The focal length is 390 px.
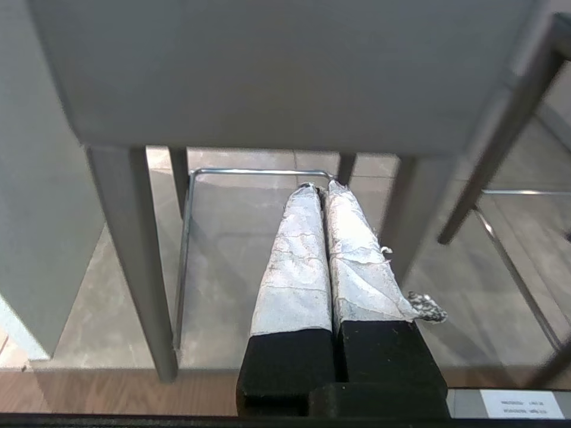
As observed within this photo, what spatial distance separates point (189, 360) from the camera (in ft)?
2.512

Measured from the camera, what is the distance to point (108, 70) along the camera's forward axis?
0.306 meters

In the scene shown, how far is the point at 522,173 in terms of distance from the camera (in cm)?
131.3

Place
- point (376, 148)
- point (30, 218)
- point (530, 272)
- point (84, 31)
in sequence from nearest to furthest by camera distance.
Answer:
point (84, 31) < point (376, 148) < point (30, 218) < point (530, 272)

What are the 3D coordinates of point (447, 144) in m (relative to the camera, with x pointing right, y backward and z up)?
(0.157, -0.373, 0.068)

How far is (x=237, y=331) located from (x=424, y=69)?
25.92 inches

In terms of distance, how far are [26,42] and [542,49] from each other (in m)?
0.887

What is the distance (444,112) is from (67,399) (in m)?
0.773

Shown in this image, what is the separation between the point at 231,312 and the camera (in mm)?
850

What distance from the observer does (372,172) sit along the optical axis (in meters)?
1.252

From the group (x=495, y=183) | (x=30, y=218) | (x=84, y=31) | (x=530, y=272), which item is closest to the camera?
(x=84, y=31)

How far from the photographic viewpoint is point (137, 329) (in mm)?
804

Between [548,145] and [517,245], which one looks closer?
[517,245]

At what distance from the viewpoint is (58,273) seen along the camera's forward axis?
2.517 feet

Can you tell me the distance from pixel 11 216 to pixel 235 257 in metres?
0.478

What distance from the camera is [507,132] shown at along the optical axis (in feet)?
2.581

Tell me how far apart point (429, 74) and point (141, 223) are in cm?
32.8

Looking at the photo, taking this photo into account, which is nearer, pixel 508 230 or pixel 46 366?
pixel 46 366

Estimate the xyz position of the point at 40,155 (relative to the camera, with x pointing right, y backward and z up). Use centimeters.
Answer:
(-44.2, -69.3, 10.6)

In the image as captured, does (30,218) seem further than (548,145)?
No

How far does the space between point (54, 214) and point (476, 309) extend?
36.99 inches

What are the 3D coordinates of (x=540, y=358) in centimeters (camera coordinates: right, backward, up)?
(55.3, -82.5, -31.3)

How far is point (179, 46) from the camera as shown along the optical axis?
0.963 ft
